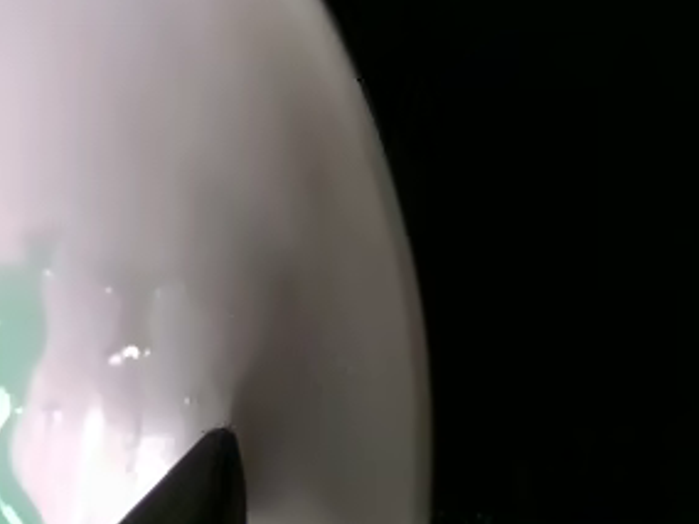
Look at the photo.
The point at (244, 116) and the point at (141, 510): which is further from the camera?
the point at (244, 116)
Camera distance of the point at (28, 367) in metres?
about 0.108 m
How far off is the point at (375, 215) from whoever took this picture in metres?
about 0.096 m
